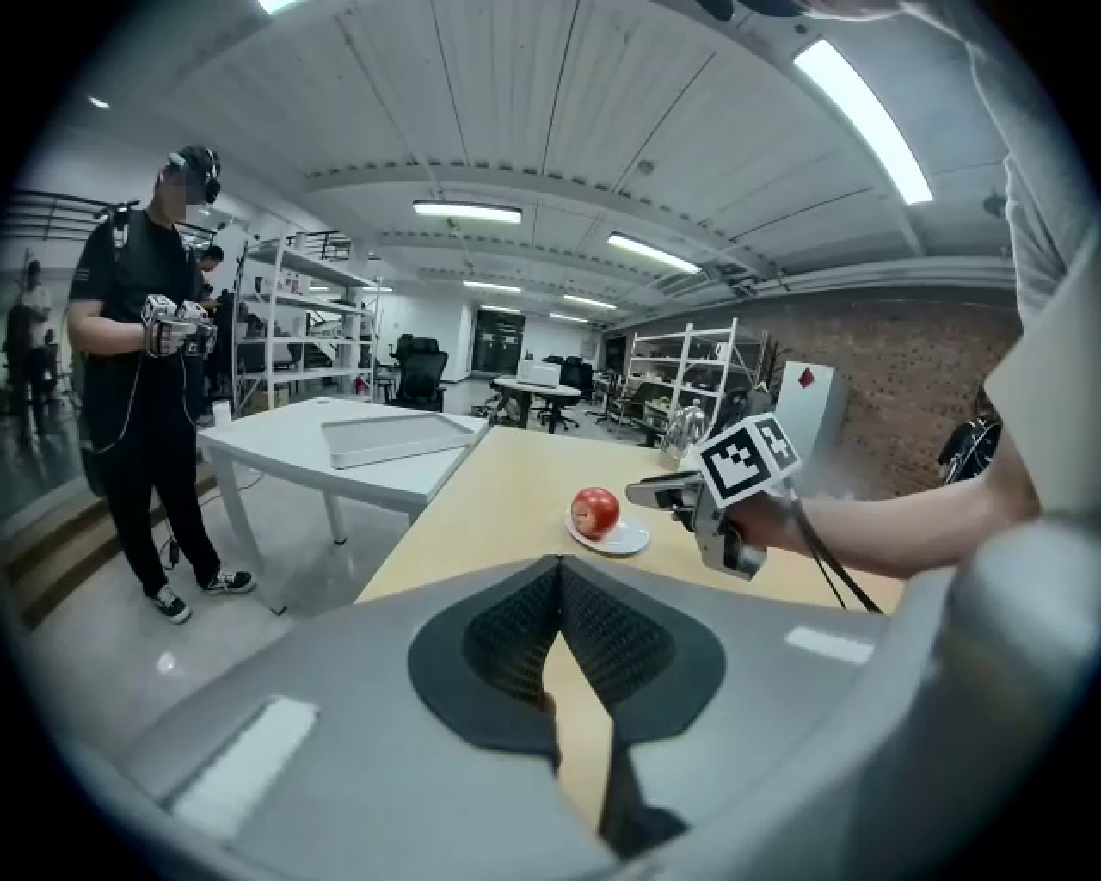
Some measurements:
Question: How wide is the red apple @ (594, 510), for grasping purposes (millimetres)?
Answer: Close to 78 mm.

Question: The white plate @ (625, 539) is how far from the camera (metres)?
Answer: The camera is 0.406 m from the white plate @ (625, 539).

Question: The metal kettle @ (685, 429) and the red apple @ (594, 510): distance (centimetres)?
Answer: About 54.5 cm, straight-line.

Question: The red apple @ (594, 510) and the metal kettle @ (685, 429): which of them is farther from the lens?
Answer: Farther: the metal kettle

